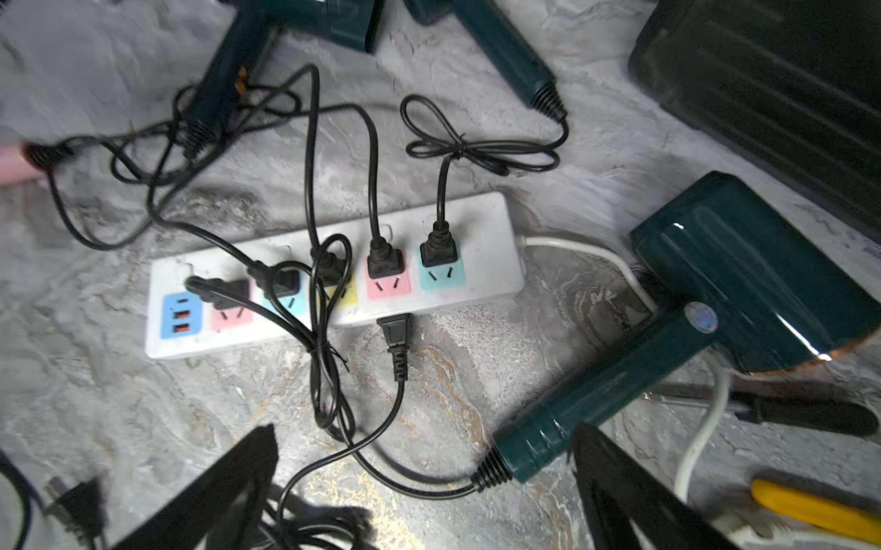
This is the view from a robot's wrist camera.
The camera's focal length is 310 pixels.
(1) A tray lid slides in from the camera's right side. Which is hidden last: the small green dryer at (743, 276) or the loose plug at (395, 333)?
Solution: The loose plug
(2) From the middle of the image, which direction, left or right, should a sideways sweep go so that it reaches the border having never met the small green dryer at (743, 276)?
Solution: Left
